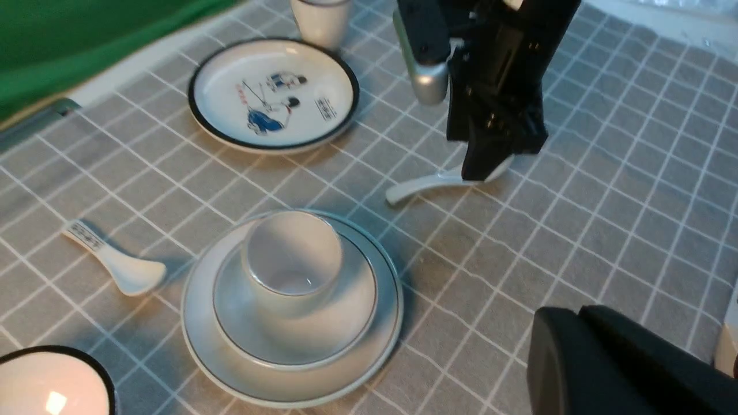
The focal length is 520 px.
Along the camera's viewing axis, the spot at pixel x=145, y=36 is 64.9 cm out.
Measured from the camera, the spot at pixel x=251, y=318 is 41.9 cm away.
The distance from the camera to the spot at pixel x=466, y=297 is 47.2 cm.
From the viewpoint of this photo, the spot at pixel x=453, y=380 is 42.2 cm away.
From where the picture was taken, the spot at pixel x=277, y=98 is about 60.8 cm away.
